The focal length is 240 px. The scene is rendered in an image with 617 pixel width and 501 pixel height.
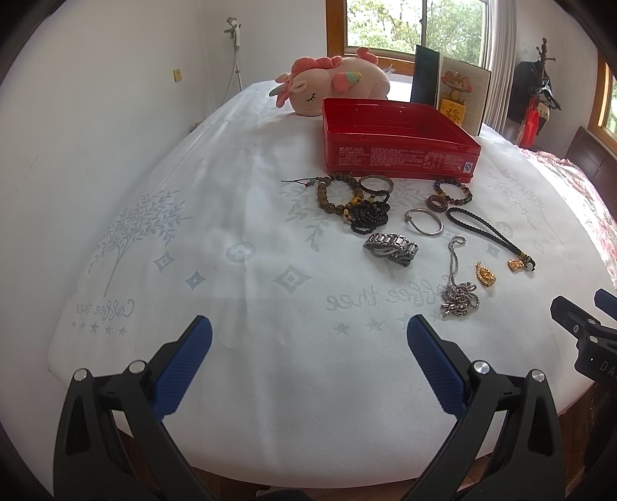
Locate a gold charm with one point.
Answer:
(515,264)

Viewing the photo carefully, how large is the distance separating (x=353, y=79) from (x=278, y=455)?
2.099 feet

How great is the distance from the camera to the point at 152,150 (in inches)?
39.65

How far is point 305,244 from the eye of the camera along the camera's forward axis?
0.245 m

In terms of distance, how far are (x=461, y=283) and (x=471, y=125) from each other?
54.8 centimetres

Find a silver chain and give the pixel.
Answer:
[459, 293]

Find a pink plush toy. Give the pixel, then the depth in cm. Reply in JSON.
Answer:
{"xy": [336, 85], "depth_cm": 44.3}

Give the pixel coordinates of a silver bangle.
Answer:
(424,222)

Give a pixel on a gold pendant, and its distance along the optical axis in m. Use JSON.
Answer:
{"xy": [485, 274], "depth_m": 0.197}

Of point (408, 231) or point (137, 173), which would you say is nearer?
point (408, 231)

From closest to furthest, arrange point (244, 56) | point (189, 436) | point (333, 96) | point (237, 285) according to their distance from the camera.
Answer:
1. point (189, 436)
2. point (237, 285)
3. point (333, 96)
4. point (244, 56)

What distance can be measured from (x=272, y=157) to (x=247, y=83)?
5.409 ft

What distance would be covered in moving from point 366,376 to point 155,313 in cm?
20.5

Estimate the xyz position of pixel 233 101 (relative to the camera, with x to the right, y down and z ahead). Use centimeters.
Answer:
(-29.6, -58.3, 74.5)

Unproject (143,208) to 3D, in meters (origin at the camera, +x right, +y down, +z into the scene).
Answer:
(-0.281, -0.076, 0.324)

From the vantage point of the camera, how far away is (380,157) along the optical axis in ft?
0.980

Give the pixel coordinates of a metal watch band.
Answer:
(391,249)

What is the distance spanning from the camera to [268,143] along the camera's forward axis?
16.61 inches

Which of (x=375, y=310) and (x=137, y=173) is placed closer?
(x=375, y=310)

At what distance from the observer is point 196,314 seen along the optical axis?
198 mm

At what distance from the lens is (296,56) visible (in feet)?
4.463

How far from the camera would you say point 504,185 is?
0.310 meters

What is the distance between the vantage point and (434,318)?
0.589 feet
